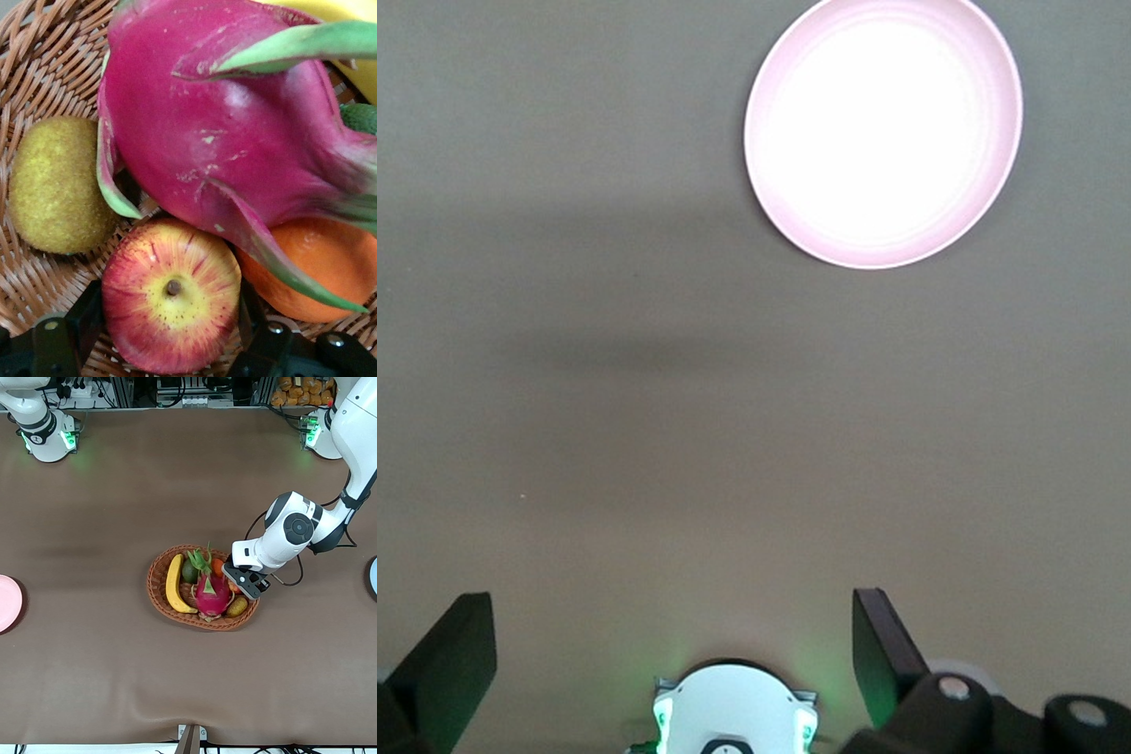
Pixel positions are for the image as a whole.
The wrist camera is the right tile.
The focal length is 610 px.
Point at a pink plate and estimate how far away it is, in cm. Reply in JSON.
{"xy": [883, 133], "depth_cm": 45.0}
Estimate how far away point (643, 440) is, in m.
0.582
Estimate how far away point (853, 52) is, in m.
0.432
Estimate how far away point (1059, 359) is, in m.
0.508
